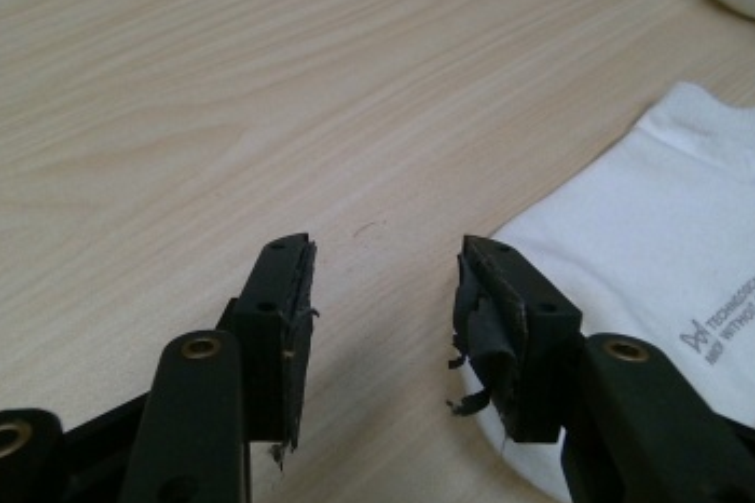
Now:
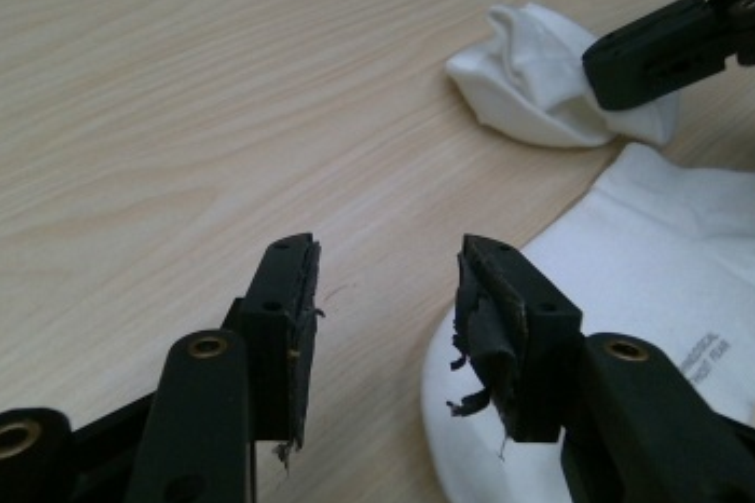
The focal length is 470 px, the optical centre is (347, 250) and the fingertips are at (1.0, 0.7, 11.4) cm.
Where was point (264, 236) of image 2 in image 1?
[291, 173]
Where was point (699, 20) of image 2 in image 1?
out of view
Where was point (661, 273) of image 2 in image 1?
[705, 215]
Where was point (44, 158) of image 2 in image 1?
[69, 94]
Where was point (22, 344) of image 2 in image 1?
[53, 272]
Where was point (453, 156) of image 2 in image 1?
[489, 95]
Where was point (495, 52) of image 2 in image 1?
out of view
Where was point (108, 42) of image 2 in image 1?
out of view
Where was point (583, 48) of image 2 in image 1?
out of view
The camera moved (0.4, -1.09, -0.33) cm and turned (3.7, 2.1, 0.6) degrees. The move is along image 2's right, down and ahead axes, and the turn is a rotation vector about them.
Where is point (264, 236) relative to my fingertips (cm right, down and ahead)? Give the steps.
Same point in image 1: (291, 173)
Lens distortion: small
With the camera's turn undone = (291, 173) rotated by (-3.7, -2.1, -0.6) degrees = (273, 204)
Parallax in y = 204 - 236 = -32 px
Pixels from centre = 204 - 250 = -46 px
Depth = (focal length * move down - pixels from centre * move ahead) / parallax = (470 * (-1.09) - (-46) * (-0.33)) / (-32) = (-512.3 - 15.18) / (-32) = -527.48 / (-32) = 16.5 cm
Right of the camera = (x - centre x) * depth / focal length = (264 - 347) * 16.5 / 470 = -2.9 cm
Down from the camera = (y - centre y) * depth / focal length = (236 - 250) * 16.5 / 470 = -0.5 cm
Offset = (right, down, depth) - fingertips = (-2.9, -0.5, 16.5) - (1.0, 0.7, 11.4) = (-3.9, -1.2, 5.1) cm
If I closed now, would that point be between the fingertips? no
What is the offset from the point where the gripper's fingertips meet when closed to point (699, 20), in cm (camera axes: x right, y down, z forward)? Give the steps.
Same point in image 1: out of view, so can't triangulate
Depth: about 14.9 cm
Right of the camera: about 11.3 cm
Down from the camera: about -7.4 cm
Offset = (right, down, depth) - fingertips = (11.3, -7.4, 14.9) - (1.0, 0.7, 11.4) = (10.3, -8.1, 3.5) cm
If I closed now, would that point be between the fingertips? no
